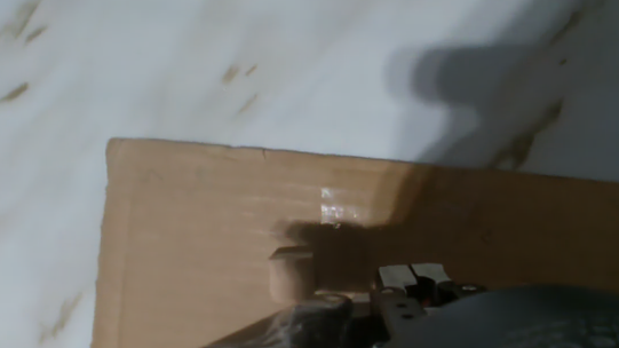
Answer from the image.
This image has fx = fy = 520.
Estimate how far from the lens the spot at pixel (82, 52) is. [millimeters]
Approximately 259mm.
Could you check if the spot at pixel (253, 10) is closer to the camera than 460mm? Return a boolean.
True
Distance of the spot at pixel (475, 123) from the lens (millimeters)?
Approximately 247mm.
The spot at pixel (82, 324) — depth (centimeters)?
Approximately 26.1cm.
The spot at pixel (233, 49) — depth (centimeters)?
Approximately 25.4cm.
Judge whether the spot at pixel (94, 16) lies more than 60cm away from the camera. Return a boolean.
False
